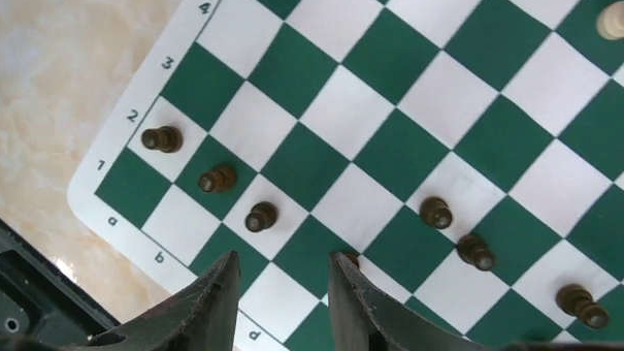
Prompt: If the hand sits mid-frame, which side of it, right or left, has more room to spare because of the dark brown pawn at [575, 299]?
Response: left

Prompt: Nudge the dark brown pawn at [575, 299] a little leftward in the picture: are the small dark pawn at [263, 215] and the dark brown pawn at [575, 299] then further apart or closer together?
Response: closer together

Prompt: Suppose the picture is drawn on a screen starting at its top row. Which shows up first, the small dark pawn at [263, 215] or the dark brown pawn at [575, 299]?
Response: the small dark pawn

